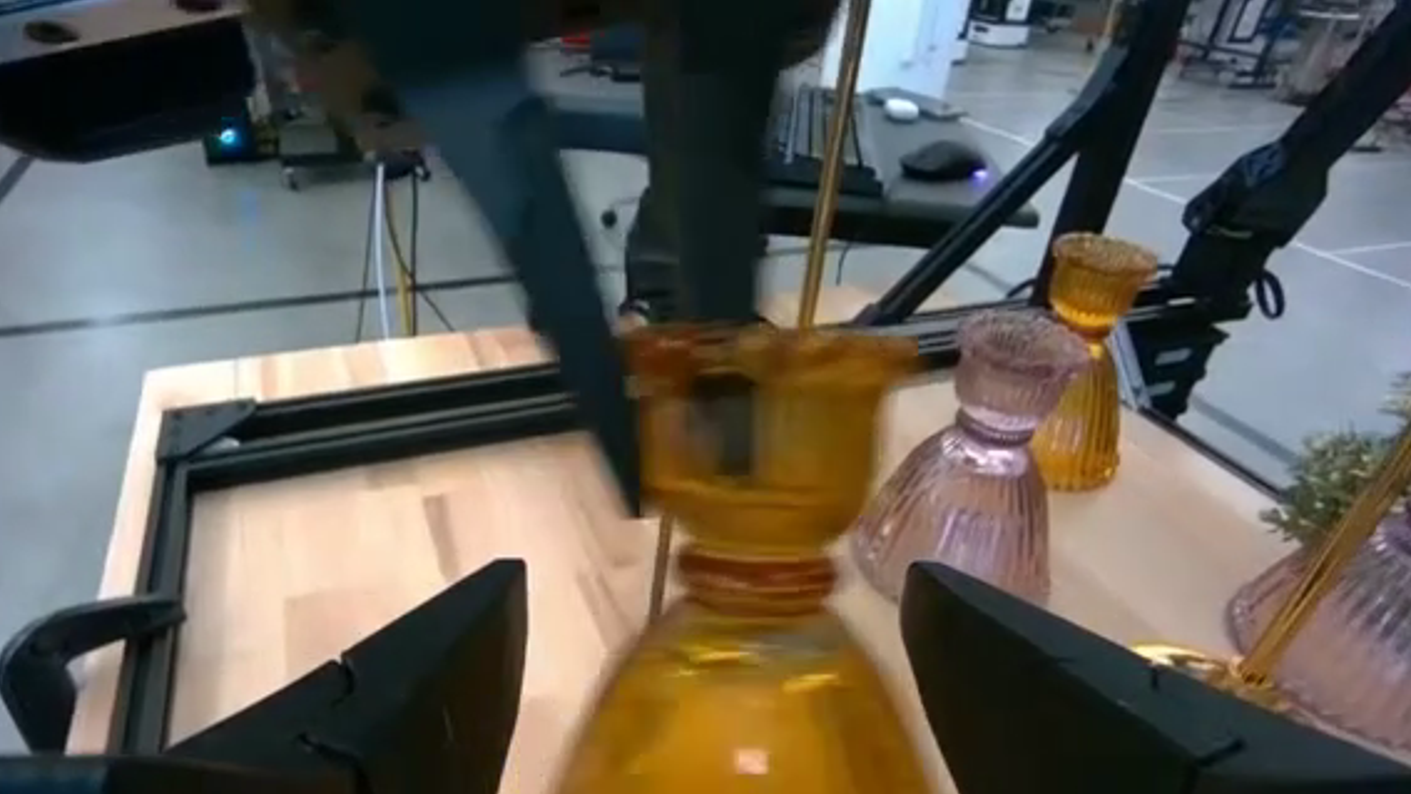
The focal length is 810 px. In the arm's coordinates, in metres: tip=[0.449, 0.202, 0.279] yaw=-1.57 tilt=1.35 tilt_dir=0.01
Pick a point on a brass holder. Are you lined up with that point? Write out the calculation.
Brass holder: at (1327, 558)
Where the gripper would land if it went straight down: (721, 592)
Error right in the picture ≈ 0.155 m
Error up in the picture ≈ 0.068 m
Picture right, in the arm's axes = (cos(yaw), sin(yaw)) = (cos(-1.57), sin(-1.57)) = (0.001, -1.000)
Picture up, in the arm's axes = (-sin(yaw), cos(yaw)) = (1.000, 0.001)
Move = error right · picture right + error up · picture up = 0.155 · (0.001, -1.000) + 0.068 · (1.000, 0.001) = (0.068, -0.155) m
New position = tip + move = (0.449, 0.202) + (0.068, -0.155) = (0.517, 0.047) m
Distance to move = √(0.068² + (-0.155)²) = 0.169 m
Lined up (within 0.02 m)? 0.169 ≥ 0.02, so no
